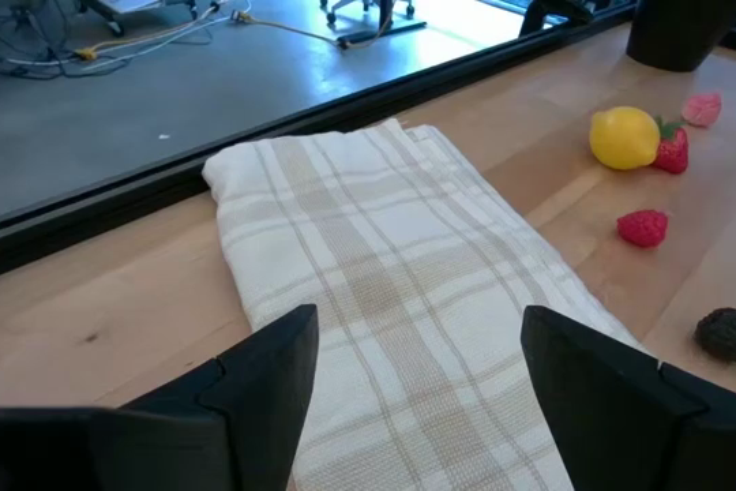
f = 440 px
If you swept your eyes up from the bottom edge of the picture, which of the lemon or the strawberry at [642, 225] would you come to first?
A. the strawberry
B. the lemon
A
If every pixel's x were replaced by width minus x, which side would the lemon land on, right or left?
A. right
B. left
B
